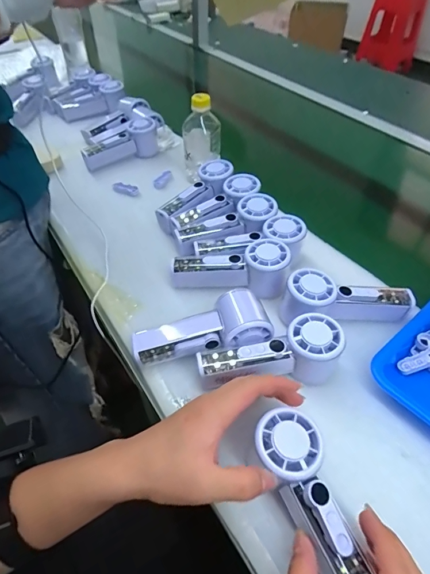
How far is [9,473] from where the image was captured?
0.314 meters

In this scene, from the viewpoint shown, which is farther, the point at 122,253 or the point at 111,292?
the point at 122,253

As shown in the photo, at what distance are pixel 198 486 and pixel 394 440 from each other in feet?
0.692

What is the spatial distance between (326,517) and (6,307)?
1.473ft

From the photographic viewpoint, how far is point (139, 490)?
283 millimetres

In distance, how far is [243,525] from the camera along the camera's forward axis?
314 mm

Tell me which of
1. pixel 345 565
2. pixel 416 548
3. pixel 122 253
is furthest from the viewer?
pixel 122 253

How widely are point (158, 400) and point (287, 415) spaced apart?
0.145 meters

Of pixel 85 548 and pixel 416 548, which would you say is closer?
pixel 416 548

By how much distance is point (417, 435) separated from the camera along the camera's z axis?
1.188 ft

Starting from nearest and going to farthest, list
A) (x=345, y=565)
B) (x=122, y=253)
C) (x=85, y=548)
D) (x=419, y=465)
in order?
(x=345, y=565)
(x=419, y=465)
(x=85, y=548)
(x=122, y=253)

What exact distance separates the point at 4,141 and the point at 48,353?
31.5 centimetres

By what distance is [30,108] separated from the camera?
0.849 m

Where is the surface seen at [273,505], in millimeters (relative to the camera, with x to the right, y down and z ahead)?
(51, 192, 319)

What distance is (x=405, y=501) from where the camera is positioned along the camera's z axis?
32.9 cm

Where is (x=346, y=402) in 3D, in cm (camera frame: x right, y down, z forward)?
(13.9, 12.3, 38.4)

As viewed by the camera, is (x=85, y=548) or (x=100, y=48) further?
(x=100, y=48)

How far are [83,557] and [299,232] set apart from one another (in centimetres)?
45.3

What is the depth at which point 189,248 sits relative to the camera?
1.705 feet

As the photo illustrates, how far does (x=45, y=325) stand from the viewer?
0.540 m

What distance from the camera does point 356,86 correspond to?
1430mm

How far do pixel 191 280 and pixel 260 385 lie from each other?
20.4cm

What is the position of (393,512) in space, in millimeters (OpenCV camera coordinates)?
(160, 202, 325)
